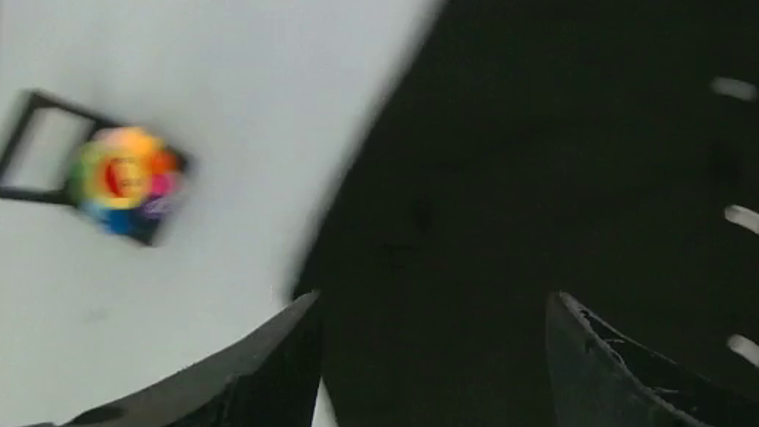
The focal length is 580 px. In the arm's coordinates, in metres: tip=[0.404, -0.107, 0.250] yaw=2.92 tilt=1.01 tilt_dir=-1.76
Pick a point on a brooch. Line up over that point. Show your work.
Brooch: at (126, 170)
Where the gripper would land: (458, 308)
Offset right in the image ≈ -0.214 m
Offset up in the image ≈ 0.089 m
Image right, in the arm's axes = (cos(yaw), sin(yaw)) = (cos(2.92), sin(2.92)) = (-0.976, 0.220)
Image up, in the arm's axes = (-sin(yaw), cos(yaw)) = (-0.220, -0.976)
Move = offset right × image right + offset up × image up = -0.214 × (-0.976, 0.220) + 0.089 × (-0.220, -0.976) = (0.189, -0.134) m
Target = tip + move = (0.404, -0.107) + (0.189, -0.134) = (0.593, -0.241) m
Distance to move = √(0.189² + (-0.134)²) = 0.232 m
Lined up already (within 0.02 m)? 0.232 ≥ 0.02, so no
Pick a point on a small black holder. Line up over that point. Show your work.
Small black holder: at (152, 216)
Where the gripper would land: (458, 308)
Offset right in the image ≈ -0.205 m
Offset up in the image ≈ 0.063 m
Image right, in the arm's axes = (cos(yaw), sin(yaw)) = (cos(2.92), sin(2.92)) = (-0.976, 0.220)
Image up, in the arm's axes = (-sin(yaw), cos(yaw)) = (-0.220, -0.976)
Move = offset right × image right + offset up × image up = -0.205 × (-0.976, 0.220) + 0.063 × (-0.220, -0.976) = (0.186, -0.107) m
Target = tip + move = (0.404, -0.107) + (0.186, -0.107) = (0.590, -0.214) m
Distance to move = √(0.186² + (-0.107)²) = 0.215 m
Lined up already (within 0.02 m)? 0.215 ≥ 0.02, so no
